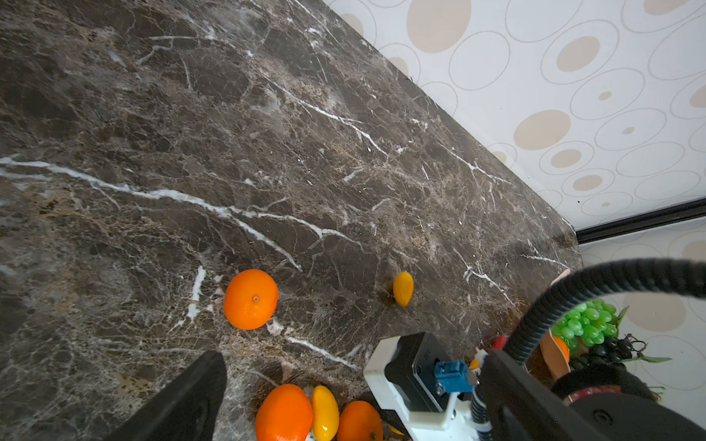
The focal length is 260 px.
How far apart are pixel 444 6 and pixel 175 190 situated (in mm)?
481

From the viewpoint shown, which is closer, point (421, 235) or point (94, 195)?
point (94, 195)

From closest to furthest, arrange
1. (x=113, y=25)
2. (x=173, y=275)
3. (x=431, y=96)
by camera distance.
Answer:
(x=173, y=275), (x=113, y=25), (x=431, y=96)

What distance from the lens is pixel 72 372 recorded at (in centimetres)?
16.8

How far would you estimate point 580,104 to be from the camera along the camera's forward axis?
52.3cm

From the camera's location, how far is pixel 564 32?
43.2 centimetres

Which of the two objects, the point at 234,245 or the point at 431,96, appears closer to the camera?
the point at 234,245

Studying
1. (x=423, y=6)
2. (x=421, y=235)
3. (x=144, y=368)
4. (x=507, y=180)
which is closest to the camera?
(x=144, y=368)

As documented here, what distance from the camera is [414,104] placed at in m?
0.503

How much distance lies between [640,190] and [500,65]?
516 mm

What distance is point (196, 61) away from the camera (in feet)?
0.916

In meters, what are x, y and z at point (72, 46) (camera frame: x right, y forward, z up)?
(-0.238, 0.221, 0.138)

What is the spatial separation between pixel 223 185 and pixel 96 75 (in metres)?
0.131

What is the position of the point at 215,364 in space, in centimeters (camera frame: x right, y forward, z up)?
(-4.6, 8.9, -4.5)

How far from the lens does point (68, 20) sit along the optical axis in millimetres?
225

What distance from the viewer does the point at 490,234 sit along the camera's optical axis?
51.0cm

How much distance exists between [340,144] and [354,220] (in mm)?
102

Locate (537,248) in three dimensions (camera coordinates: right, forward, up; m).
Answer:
(0.423, 0.607, -0.060)

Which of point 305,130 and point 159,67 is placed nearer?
point 159,67

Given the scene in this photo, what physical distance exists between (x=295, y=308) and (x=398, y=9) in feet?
1.569

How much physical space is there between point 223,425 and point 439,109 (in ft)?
1.892

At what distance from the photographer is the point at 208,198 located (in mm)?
245

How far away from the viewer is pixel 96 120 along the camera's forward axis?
215 mm
